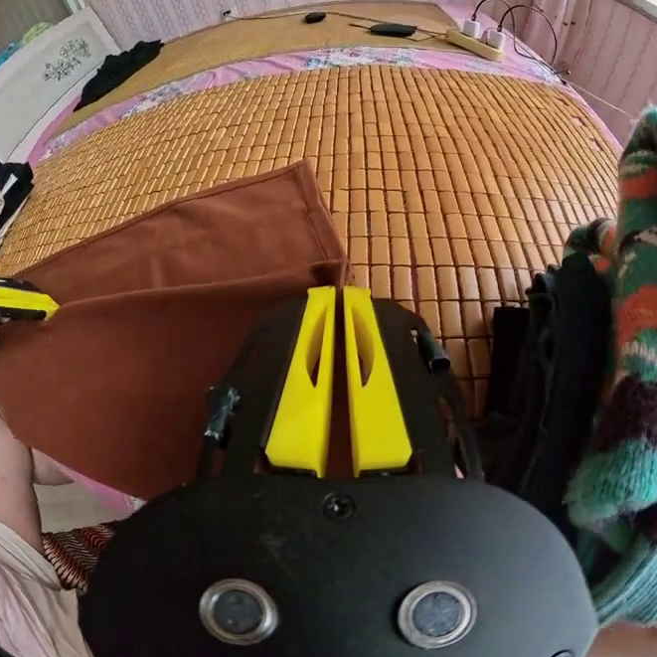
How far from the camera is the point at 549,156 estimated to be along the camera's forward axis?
364mm

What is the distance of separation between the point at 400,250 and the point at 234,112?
538mm

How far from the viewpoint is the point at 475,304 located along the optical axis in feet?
0.995

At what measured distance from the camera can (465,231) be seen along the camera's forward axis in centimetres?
33.5

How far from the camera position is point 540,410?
0.169 m

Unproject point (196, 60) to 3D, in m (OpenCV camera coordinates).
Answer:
(-0.575, -1.090, 0.730)

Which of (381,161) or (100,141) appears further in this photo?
(100,141)

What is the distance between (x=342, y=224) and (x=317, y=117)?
11.54 inches

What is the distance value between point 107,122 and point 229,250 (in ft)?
3.260

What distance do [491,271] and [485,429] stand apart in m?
0.204

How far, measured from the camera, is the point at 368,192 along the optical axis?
37.7 cm

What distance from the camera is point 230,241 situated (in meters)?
0.370

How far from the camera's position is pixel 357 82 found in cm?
48.4

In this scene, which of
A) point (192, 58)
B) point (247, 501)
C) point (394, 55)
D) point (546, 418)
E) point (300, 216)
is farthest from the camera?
point (192, 58)

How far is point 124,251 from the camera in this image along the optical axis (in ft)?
1.291

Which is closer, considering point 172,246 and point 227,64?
point 172,246

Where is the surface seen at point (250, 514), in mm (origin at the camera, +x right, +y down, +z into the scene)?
(-15, 38, 49)

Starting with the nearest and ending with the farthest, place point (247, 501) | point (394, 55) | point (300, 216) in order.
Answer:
1. point (247, 501)
2. point (300, 216)
3. point (394, 55)

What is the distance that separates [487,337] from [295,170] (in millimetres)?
373

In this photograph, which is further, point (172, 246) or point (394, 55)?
point (394, 55)

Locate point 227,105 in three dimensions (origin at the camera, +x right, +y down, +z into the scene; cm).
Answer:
(-26.1, -54.3, 52.3)

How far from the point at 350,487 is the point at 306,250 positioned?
32.5 cm

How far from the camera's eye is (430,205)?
35.5 centimetres
